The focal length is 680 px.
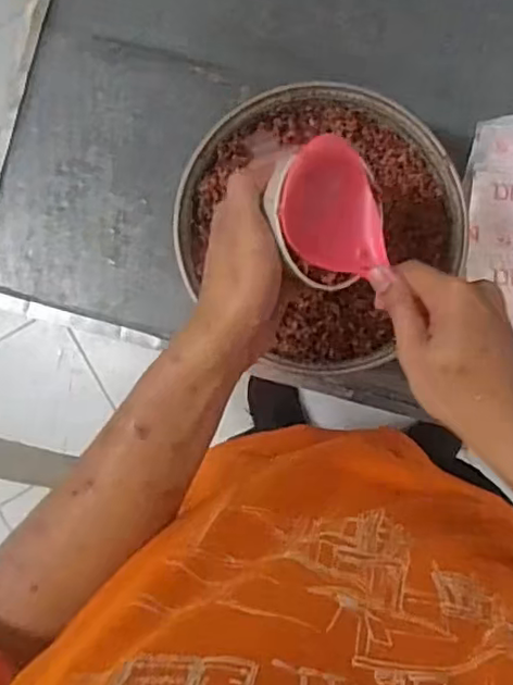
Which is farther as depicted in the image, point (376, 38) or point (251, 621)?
point (376, 38)

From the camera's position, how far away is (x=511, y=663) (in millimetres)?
259

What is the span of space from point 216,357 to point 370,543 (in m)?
0.132

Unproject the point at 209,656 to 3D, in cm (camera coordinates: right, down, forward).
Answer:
(-1.6, 11.5, 26.4)

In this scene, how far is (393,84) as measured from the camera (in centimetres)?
66.6

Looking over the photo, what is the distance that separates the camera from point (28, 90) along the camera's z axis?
0.657 meters

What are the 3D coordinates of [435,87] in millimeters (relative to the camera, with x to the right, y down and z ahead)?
(186, -265, 667)

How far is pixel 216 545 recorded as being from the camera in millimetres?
358

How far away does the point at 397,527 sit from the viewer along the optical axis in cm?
37.9

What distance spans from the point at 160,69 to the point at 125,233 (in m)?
0.165

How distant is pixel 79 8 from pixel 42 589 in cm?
53.7

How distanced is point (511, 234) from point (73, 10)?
0.484m

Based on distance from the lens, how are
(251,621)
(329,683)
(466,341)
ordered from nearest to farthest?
(329,683) < (251,621) < (466,341)

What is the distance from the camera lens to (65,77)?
0.656 meters

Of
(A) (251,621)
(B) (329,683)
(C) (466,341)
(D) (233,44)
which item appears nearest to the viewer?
(B) (329,683)

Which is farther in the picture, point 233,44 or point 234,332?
point 233,44

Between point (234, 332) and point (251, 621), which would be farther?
point (234, 332)

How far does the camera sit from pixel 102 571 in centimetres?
38.0

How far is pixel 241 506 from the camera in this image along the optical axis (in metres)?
0.397

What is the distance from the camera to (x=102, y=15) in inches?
25.74

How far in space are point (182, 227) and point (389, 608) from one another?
335mm

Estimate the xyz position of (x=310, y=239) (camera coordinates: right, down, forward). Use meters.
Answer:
(0.033, -0.063, 0.404)

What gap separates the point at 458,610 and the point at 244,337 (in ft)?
0.598
